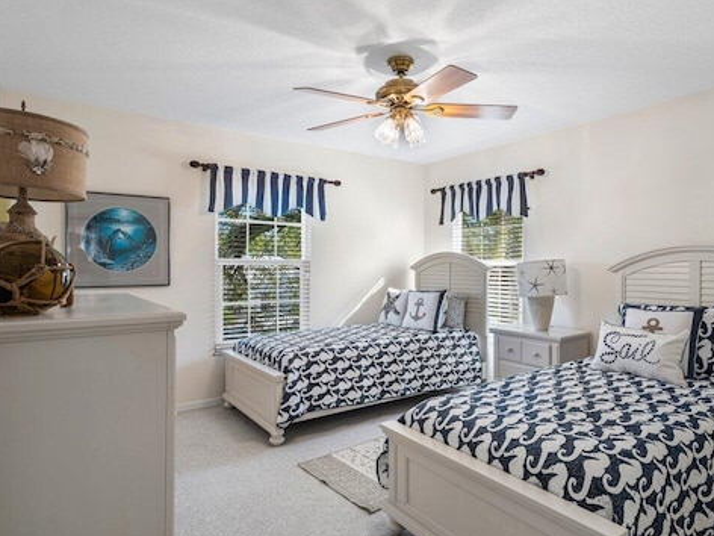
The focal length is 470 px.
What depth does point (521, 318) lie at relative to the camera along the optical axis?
435 cm

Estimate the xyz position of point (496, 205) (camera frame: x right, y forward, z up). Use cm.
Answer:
(139, 457, 62)

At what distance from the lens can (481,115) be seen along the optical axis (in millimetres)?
2751

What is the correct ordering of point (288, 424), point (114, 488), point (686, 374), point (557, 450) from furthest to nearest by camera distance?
point (288, 424), point (686, 374), point (557, 450), point (114, 488)

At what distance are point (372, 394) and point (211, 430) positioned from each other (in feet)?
4.11

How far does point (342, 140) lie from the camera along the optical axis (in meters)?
4.55

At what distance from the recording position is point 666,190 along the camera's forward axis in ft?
11.0

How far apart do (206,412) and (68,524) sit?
2993mm

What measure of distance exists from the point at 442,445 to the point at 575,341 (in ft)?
7.15

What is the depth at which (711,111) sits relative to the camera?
3.07 meters

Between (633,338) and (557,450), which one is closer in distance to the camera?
(557,450)

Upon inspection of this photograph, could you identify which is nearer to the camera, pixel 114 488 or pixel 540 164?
pixel 114 488

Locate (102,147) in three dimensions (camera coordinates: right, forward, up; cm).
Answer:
(-198, 378, 94)

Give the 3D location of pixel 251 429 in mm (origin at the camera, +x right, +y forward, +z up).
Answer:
(-798, 3682, -1234)

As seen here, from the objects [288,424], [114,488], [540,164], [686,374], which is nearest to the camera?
[114,488]

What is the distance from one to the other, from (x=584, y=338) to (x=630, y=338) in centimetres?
110

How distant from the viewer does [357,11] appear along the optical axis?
222 cm

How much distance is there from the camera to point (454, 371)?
4.19 meters

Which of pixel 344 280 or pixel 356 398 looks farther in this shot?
pixel 344 280

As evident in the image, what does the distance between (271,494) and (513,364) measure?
7.34ft

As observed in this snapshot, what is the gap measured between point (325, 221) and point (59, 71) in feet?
8.19

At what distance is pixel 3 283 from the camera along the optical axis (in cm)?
123

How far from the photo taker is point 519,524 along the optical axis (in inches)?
64.9
